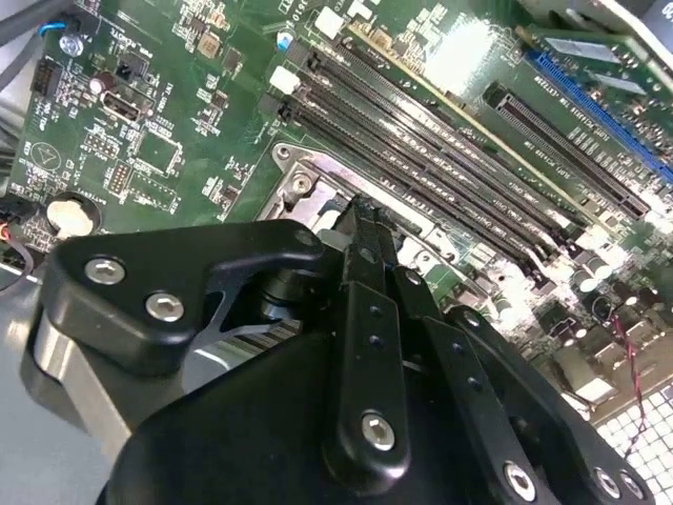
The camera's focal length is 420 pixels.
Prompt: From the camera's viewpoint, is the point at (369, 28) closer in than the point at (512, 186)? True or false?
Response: true

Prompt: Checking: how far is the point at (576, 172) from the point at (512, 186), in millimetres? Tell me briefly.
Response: roughly 26 mm

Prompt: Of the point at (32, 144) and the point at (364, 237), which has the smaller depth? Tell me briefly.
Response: The nearer one is the point at (364, 237).

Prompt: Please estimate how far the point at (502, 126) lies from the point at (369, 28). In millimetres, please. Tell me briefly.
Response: The distance is about 67 mm.

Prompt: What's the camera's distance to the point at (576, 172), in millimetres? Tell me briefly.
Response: Roughly 176 mm.

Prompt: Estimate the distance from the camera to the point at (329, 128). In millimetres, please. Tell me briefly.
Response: It's roughly 168 mm from the lens.

